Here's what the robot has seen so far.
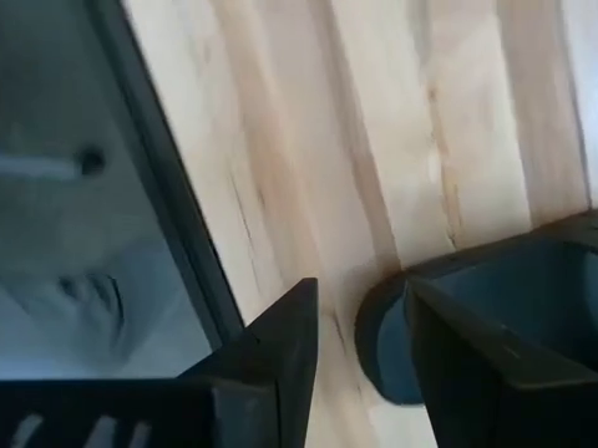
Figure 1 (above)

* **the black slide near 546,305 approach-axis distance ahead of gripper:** 11.8 cm
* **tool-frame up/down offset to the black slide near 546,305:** 7.8 cm down
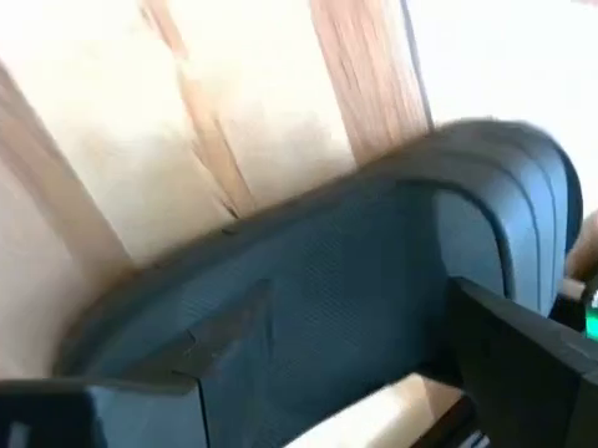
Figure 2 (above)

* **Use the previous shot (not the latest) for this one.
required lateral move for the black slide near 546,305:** Right
